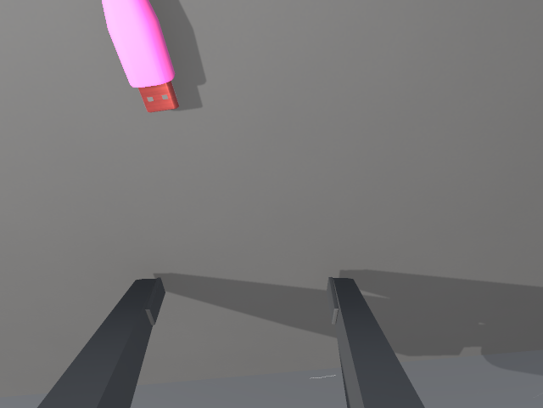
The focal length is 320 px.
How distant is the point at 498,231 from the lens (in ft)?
0.381

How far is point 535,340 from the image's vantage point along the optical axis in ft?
0.537

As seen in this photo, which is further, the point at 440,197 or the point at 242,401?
the point at 242,401

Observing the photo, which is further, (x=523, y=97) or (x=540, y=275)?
(x=540, y=275)

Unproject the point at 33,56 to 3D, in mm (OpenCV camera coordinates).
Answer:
(-57, -35, 77)

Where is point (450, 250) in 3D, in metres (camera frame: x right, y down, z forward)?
(0.067, 0.017, 0.121)

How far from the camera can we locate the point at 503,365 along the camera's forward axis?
0.596 ft

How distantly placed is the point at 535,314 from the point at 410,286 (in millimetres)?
68

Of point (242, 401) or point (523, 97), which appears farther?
point (242, 401)

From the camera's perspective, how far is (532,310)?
147mm

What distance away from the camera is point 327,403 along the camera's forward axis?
20.8cm

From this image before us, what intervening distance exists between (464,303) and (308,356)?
7.9 centimetres

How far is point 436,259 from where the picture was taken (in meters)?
0.125

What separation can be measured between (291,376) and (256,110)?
158mm

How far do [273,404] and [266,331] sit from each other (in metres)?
0.087

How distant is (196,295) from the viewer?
135 mm

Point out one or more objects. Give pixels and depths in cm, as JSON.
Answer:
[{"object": "plug", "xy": [142, 51], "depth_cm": 7.0}]

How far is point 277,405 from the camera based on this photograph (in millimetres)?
209
